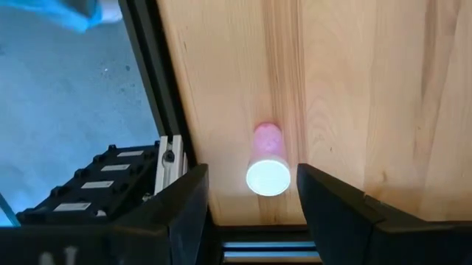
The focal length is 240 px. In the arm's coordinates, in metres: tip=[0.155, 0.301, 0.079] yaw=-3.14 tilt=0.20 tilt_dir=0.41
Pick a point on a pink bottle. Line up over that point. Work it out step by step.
Pink bottle: at (268, 159)
Going straight down, the gripper lands at: (269, 105)
Gap right in the image: about 0.004 m
Gap up in the image: about -0.013 m
Image right, in the arm's axes = (cos(yaw), sin(yaw)) = (cos(-3.14), sin(-3.14)) = (-1.000, -0.002)
Image up, in the arm's axes = (-sin(yaw), cos(yaw)) = (0.002, -1.000)
Move = gap right * image right + gap up * image up = 0.004 * (-1.000, -0.002) + (-0.013) * (0.002, -1.000) = (-0.004, 0.013) m
Goal = tip + move = (0.155, 0.301) + (-0.004, 0.013) = (0.151, 0.314) m
Length of the move = sqrt((-0.004)^2 + 0.013^2) = 0.014 m
Lined up before the move (within 0.02 m)? 0.014 < 0.02, so yes
